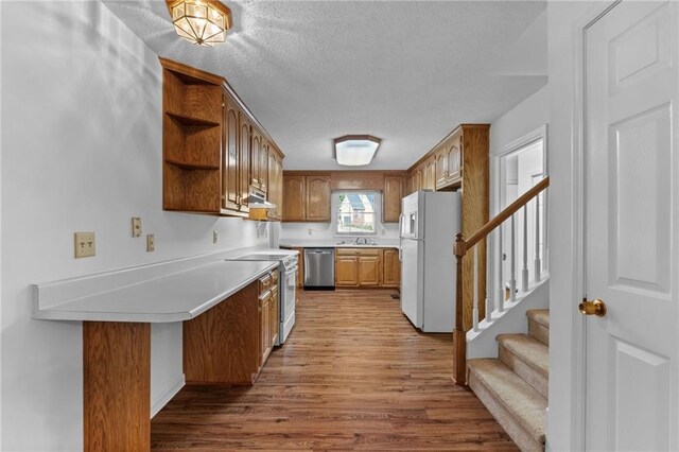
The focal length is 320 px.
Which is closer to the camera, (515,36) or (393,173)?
(515,36)

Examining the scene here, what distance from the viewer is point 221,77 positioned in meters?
2.43

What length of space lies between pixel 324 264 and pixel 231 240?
2730 millimetres

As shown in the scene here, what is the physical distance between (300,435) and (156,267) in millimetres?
1379

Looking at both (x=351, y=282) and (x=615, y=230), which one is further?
(x=351, y=282)

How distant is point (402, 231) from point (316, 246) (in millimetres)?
2172

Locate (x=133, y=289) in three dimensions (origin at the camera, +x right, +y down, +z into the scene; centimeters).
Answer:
(-113, 35, 178)

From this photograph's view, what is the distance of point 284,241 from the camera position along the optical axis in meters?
6.86

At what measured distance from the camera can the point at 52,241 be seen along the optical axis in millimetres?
1390

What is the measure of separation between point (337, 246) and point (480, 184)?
3.18m

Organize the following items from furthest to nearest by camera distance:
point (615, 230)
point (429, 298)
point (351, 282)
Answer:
1. point (351, 282)
2. point (429, 298)
3. point (615, 230)

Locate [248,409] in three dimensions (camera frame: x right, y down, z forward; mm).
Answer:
(-606, 1222, 2168)

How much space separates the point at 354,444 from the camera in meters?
1.83

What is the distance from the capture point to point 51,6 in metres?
1.38

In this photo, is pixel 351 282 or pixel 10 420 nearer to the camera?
pixel 10 420

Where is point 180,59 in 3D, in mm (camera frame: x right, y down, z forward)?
(-1084, -1135, 2219)

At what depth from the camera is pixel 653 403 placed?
3.37 feet

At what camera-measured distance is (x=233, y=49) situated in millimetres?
2059

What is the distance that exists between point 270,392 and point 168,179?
5.60 ft

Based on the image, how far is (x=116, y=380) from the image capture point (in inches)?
59.2

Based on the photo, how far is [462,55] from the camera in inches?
84.0

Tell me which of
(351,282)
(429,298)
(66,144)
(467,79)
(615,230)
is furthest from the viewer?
(351,282)

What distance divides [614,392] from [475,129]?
3063 millimetres
